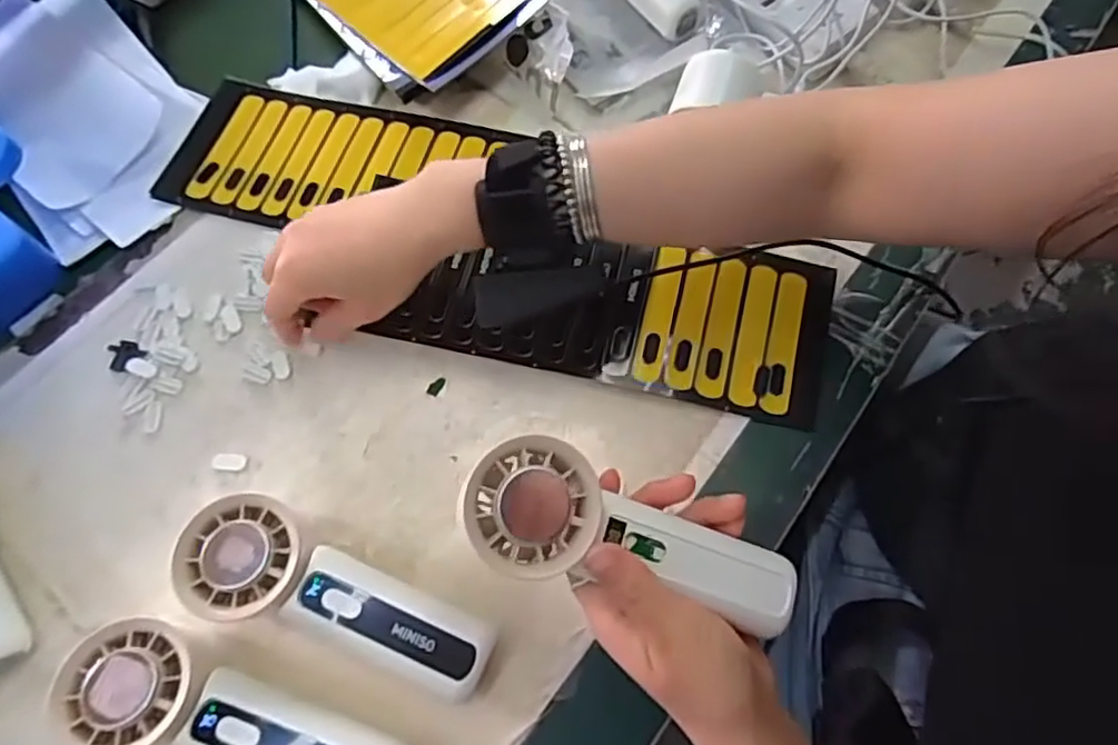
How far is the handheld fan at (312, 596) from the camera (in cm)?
34.8
